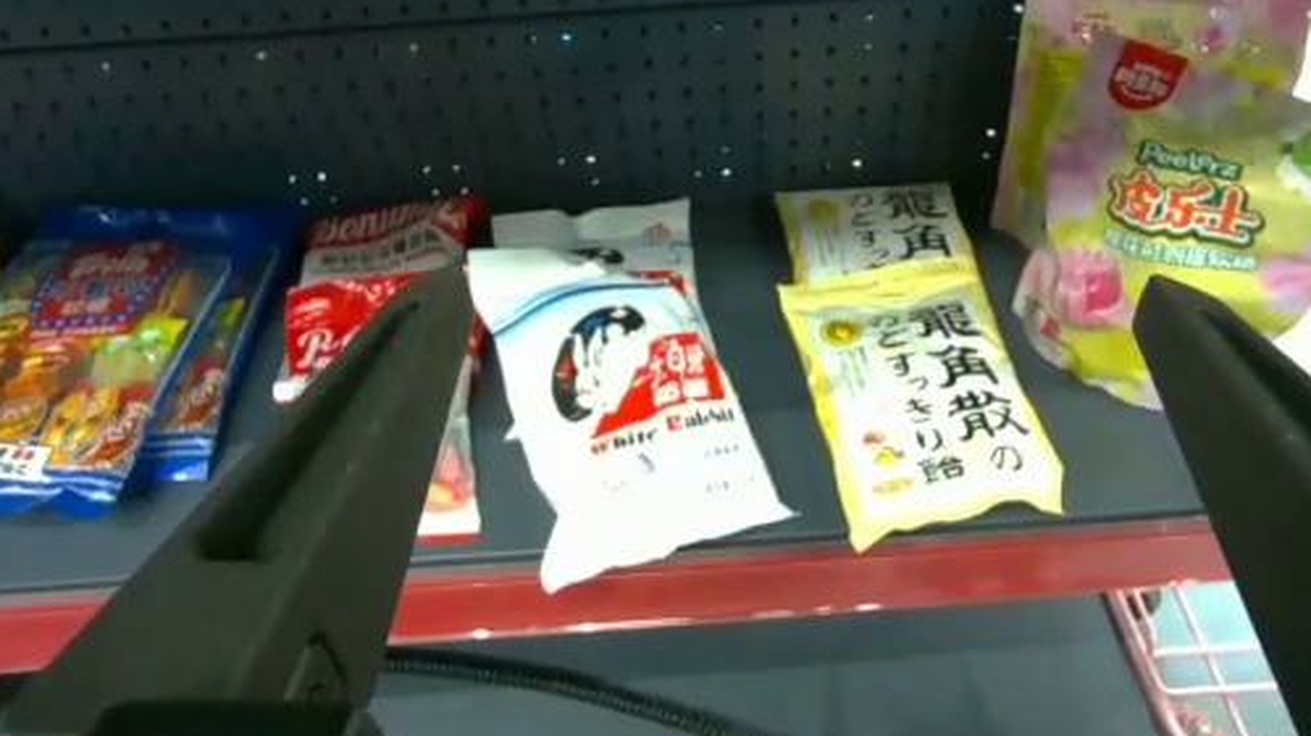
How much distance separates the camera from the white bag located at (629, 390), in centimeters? Roughly 46.2 cm.
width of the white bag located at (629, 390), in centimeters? The white bag located at (629, 390): about 11.5 cm.
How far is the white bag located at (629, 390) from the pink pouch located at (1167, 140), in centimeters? Around 30.7 cm, point to point.
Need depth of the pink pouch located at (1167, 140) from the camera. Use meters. Close to 0.442 m.
